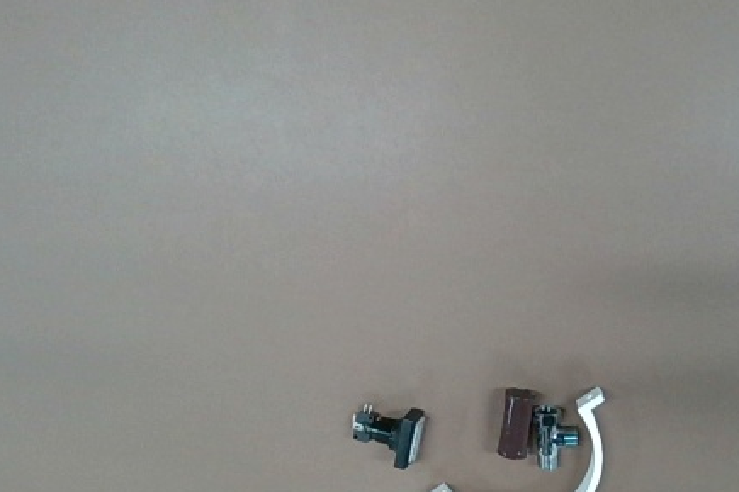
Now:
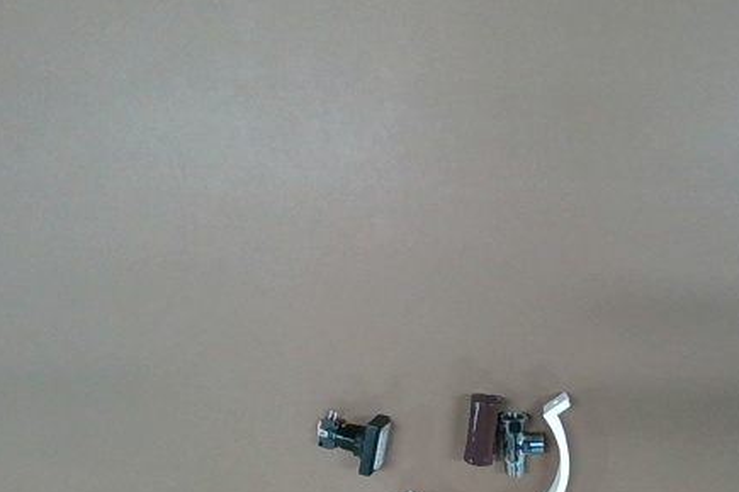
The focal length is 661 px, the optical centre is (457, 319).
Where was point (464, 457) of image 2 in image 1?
[498, 450]
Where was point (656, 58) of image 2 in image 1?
[693, 52]
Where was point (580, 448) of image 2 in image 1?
[612, 441]
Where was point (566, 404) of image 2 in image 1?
[600, 399]
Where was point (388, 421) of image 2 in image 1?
[422, 415]
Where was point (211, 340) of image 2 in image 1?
[246, 334]
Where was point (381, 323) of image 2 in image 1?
[415, 317]
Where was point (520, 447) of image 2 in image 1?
[554, 440]
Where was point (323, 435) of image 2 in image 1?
[358, 428]
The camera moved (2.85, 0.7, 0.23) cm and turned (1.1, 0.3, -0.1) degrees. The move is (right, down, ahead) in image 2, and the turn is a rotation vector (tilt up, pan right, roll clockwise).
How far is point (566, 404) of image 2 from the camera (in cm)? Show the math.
Same point in image 1: (600, 399)
Lens distortion: small
Without the rotation = (600, 399) rotated by (-1.1, -0.3, 0.1) degrees = (597, 412)
Parallax in x = 597 − 566 = 31 px
Pixels from centre = 597 − 457 = 140 px
Depth = (focal length × move right − pixels from centre × move ahead) ÷ parallax = (661 × 2.85 − 140 × 0.23) ÷ 31 = (1883.85 − 32.2) ÷ 31 = 1851.65 ÷ 31 = 59.7 cm
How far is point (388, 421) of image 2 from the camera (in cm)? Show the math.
Same point in image 1: (422, 415)
Lens distortion: small
Without the rotation = (422, 415) rotated by (-1.1, -0.3, 0.1) degrees = (418, 428)
Parallax in x = 418 − 388 = 30 px
Pixels from centre = 418 − 457 = -39 px
Depth = (focal length × move right − pixels from centre × move ahead) ÷ parallax = (661 × 2.85 − (-39) × 0.23) ÷ 30 = (1883.85 − (-8.97)) ÷ 30 = 1892.82 ÷ 30 = 63.1 cm
